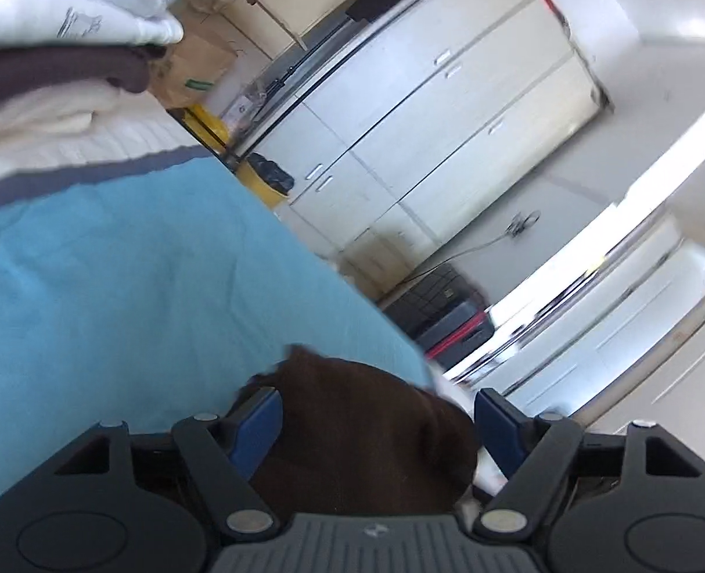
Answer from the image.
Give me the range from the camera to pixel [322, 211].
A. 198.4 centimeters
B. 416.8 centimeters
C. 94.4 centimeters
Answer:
A
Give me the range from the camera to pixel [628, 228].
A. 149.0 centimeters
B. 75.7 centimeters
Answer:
A
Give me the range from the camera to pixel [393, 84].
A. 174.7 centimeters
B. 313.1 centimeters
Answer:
A
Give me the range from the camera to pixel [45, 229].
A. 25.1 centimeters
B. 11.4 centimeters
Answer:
A
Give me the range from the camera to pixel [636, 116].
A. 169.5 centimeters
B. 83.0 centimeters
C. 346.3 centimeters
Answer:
A
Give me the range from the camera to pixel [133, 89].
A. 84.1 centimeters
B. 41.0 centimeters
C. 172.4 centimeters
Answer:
B
